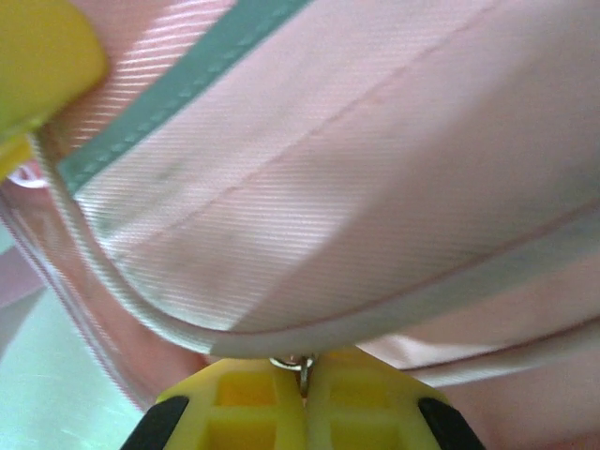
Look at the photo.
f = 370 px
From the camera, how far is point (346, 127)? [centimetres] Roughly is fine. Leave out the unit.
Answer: 8
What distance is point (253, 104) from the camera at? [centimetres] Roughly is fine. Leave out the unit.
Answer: 8
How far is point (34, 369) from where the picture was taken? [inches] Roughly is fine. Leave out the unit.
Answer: 7
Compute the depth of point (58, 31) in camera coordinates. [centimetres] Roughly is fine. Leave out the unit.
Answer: 8
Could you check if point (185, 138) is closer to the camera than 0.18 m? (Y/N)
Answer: Y.
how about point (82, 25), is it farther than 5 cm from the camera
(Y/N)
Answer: Y.
